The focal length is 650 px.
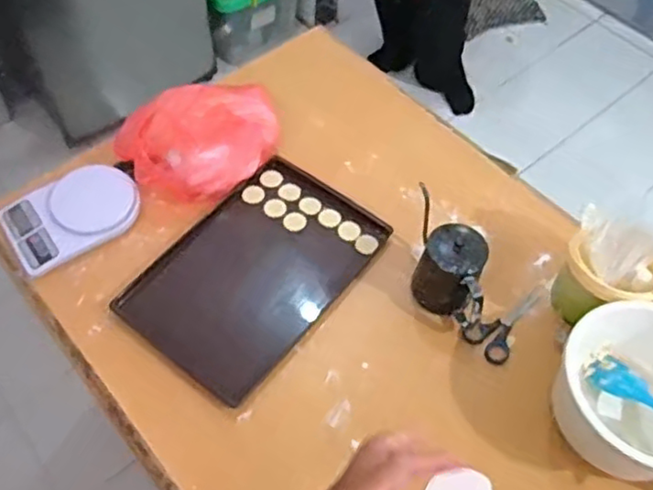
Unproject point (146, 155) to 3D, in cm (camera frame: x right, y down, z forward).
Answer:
(-28.0, -13.9, 98.9)

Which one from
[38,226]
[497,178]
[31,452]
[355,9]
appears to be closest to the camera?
[38,226]

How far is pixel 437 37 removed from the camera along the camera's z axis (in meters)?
2.254

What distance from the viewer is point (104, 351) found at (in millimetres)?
873

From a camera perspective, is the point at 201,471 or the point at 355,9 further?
the point at 355,9

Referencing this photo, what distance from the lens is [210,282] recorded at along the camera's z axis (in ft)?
3.099

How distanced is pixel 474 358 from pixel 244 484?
1.166 feet

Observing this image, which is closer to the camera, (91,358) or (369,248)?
(91,358)

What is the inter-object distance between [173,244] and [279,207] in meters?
0.178

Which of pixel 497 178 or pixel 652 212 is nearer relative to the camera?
pixel 497 178

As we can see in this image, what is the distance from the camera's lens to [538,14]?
2595 millimetres

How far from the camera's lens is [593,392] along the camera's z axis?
863 millimetres

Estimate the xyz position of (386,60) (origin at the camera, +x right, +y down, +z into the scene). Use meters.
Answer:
(0.217, -0.668, 2.357)

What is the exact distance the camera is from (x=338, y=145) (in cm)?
117.8

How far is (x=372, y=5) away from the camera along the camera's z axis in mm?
2273

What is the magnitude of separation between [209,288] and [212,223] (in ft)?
0.370

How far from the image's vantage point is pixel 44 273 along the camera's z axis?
3.056 ft

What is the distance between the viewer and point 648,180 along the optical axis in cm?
217.8

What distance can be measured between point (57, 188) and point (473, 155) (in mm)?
692

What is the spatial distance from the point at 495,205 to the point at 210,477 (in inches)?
24.76

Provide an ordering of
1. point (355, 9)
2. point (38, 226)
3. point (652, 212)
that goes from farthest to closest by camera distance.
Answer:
1. point (355, 9)
2. point (652, 212)
3. point (38, 226)

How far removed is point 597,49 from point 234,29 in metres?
1.368

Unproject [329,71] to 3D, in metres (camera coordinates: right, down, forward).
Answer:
(0.004, -0.314, 1.173)
